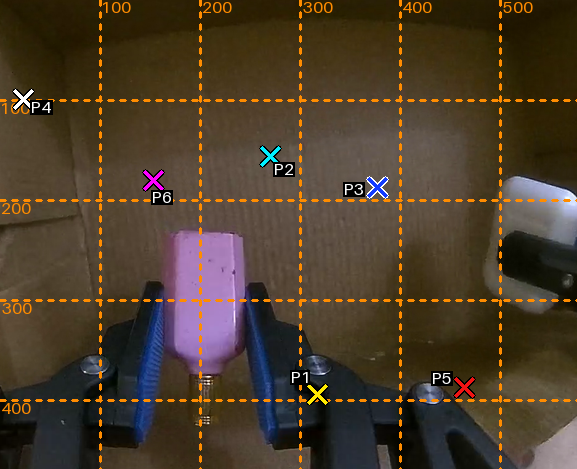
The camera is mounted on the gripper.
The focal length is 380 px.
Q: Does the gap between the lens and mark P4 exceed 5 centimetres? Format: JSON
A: {"result": true}
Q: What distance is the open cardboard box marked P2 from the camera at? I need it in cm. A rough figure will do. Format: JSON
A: {"result_cm": 17}
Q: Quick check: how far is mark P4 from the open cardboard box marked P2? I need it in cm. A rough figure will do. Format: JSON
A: {"result_cm": 11}
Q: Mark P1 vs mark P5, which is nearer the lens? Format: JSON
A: {"result": "mark P1"}
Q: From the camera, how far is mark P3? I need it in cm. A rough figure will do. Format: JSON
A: {"result_cm": 19}
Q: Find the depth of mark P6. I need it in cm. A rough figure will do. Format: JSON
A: {"result_cm": 16}
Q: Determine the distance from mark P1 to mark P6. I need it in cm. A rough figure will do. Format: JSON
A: {"result_cm": 13}
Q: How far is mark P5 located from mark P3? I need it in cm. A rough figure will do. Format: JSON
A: {"result_cm": 11}
